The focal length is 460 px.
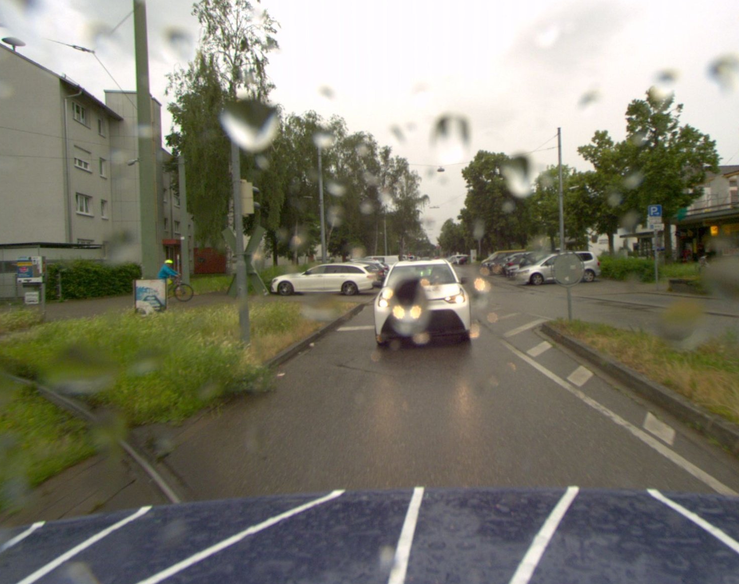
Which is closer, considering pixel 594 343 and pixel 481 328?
pixel 594 343

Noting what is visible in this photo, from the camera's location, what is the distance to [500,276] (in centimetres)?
3241

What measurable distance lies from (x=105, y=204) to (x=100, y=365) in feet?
92.4

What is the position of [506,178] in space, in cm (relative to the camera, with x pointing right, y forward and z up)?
(1611, 5000, 1306)

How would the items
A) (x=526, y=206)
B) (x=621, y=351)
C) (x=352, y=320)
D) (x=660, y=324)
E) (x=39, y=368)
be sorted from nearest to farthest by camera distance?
(x=621, y=351)
(x=39, y=368)
(x=660, y=324)
(x=352, y=320)
(x=526, y=206)

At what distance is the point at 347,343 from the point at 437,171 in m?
27.0

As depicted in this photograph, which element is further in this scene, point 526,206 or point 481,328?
point 526,206

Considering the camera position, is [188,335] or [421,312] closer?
[421,312]

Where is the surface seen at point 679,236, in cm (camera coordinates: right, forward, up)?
(2570, 3451, 448)

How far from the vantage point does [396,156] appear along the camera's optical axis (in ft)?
179

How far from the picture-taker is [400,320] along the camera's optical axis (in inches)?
303

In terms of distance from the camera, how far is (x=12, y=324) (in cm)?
1266

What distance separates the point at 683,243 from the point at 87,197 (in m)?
42.7

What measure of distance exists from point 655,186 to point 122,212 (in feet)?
112

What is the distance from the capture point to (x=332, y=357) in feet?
27.2

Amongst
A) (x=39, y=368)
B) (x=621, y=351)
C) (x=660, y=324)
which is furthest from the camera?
(x=660, y=324)

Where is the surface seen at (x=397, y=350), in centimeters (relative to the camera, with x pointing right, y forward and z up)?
(59, 837, -105)

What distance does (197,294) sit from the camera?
21877mm

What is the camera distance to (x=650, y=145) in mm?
25093

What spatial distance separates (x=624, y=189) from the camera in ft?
84.9

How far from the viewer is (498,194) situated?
45.9 metres

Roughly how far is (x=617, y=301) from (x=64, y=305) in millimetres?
20739

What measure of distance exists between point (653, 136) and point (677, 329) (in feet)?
73.7
